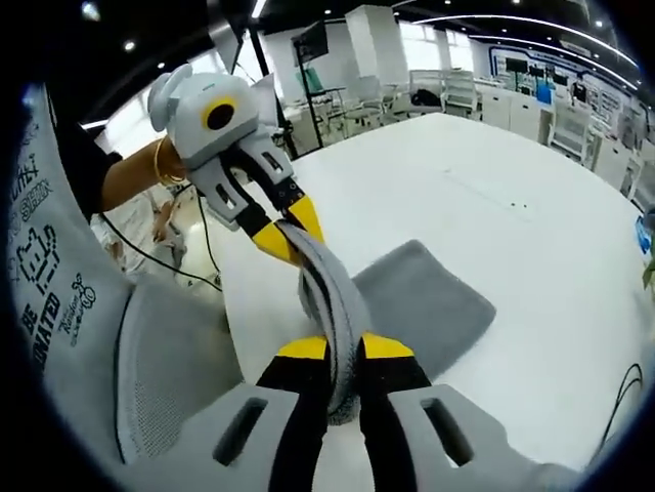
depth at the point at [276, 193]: 17.8 cm.
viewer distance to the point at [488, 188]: 41.8 cm.
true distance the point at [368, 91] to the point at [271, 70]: 238.3 cm.
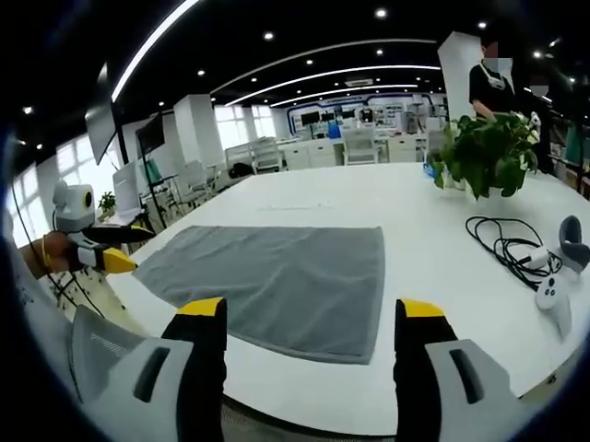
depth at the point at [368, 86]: 532.6 cm.
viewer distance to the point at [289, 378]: 18.4 cm.
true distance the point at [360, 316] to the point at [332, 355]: 7.7 cm.
